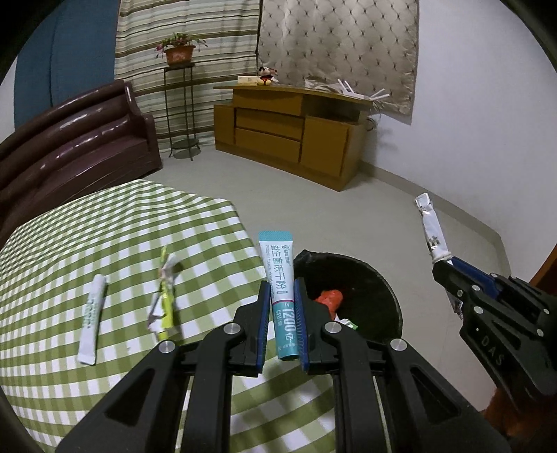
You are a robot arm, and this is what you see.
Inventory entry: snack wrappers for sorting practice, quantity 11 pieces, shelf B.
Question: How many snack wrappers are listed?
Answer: The entry lists 11 pieces.

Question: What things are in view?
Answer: Checked table, wrappers, black bin, wooden cabinet, sofa, potted plant, curtains, gripper

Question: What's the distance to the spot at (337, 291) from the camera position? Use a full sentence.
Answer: The spot at (337, 291) appears at a camera distance of 36.5 centimetres.

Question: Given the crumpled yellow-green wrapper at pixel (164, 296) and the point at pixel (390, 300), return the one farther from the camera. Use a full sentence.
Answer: Comparing the point at pixel (390, 300) and the crumpled yellow-green wrapper at pixel (164, 296), the more distant object is the point at pixel (390, 300).

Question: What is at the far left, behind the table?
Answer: A dark brown sofa

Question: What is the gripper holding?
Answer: It seems to be holding a long, thin blue and white wrapper.

